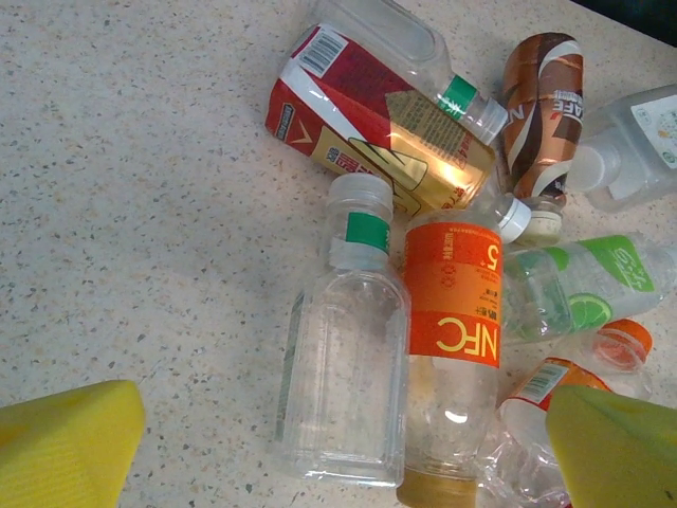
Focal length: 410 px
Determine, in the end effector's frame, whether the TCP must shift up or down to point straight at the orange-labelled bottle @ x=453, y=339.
Down
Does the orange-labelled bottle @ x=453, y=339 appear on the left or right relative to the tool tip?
Right
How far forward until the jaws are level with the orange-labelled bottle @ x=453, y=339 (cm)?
10.1 cm
